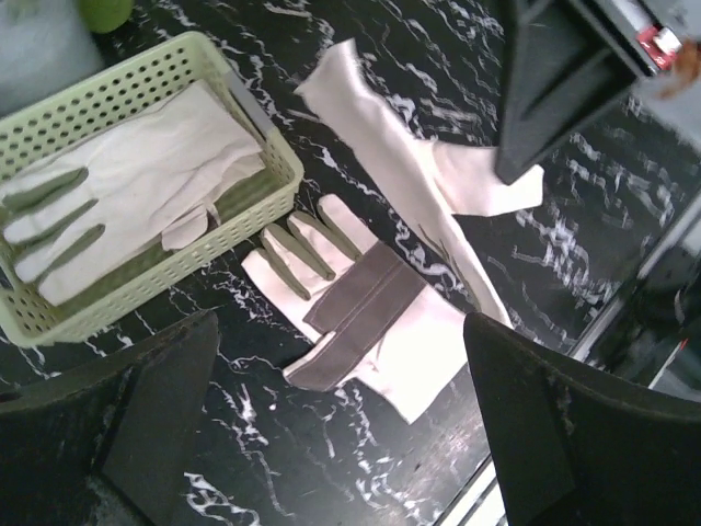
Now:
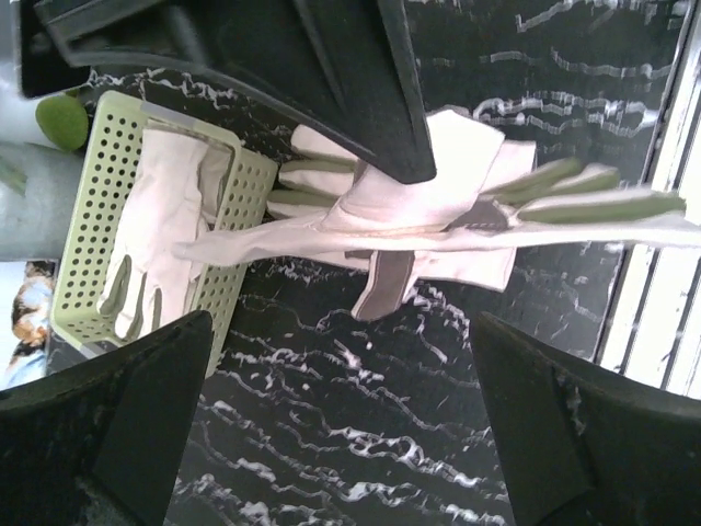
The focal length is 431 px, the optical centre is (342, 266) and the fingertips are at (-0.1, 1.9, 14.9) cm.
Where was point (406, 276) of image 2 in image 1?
[348, 369]
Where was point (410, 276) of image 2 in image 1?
[351, 371]
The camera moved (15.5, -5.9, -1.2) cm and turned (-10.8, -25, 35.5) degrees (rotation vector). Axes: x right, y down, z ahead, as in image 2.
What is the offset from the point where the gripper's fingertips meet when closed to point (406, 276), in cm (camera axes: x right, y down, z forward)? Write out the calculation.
Same point in image 1: (348, 369)
Lens distortion: small
Without the rotation = (348, 369) rotated by (10.8, 25, -35.5) degrees = (578, 211)
Shift in x = 578 - 406 = 172 px
Pixels from centre = 578 - 342 = 236 px
Depth = (focal length * move right - pixels from centre * move ahead) / shift = (431 * 15.5 - 236 * (-1.2)) / 172 = (6680.5 - (-283.2)) / 172 = 6963.7 / 172 = 40.5 cm
Right of the camera = (x - centre x) * depth / focal length = (406 - 342) * 40.5 / 431 = 6.0 cm
Down from the camera = (y - centre y) * depth / focal length = (276 - 266) * 40.5 / 431 = 0.9 cm
Offset = (right, down, depth) - fingertips = (6.0, 0.9, 40.5) - (-0.1, 1.9, 14.9) = (6.1, -1.0, 25.6) cm
Between the fingers? no
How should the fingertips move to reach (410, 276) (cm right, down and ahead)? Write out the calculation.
Same point in image 1: (351, 371)
Lens distortion: small
Without the rotation = (351, 371) rotated by (10.8, 25, -35.5) degrees = (583, 211)
Shift in x = 583 - 410 = 173 px
Pixels from centre = 583 - 342 = 241 px
Depth = (focal length * move right - pixels from centre * move ahead) / shift = (431 * 15.5 - 241 * (-1.2)) / 173 = (6680.5 - (-289.2)) / 173 = 6969.7 / 173 = 40.3 cm
Right of the camera = (x - centre x) * depth / focal length = (410 - 342) * 40.3 / 431 = 6.4 cm
Down from the camera = (y - centre y) * depth / focal length = (276 - 266) * 40.3 / 431 = 0.9 cm
Offset = (right, down, depth) - fingertips = (6.4, 0.9, 40.3) - (-0.1, 1.9, 14.9) = (6.5, -1.0, 25.4) cm
Between the fingers? no
